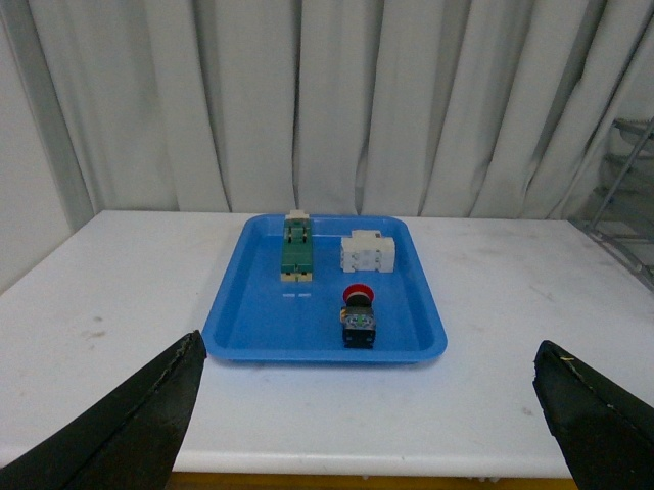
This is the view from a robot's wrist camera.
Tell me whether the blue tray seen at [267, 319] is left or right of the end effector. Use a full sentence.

Relative to my fingers, the blue tray is on my left.

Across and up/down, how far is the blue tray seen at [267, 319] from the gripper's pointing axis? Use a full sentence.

Aligning the claw with the blue tray seen at [267, 319] in the gripper's frame takes 81 millimeters left and 253 millimeters down.

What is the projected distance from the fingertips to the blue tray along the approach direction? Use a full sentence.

Ignoring sideways offset, the blue tray is ahead of the fingertips along the tool axis by 315 millimeters.

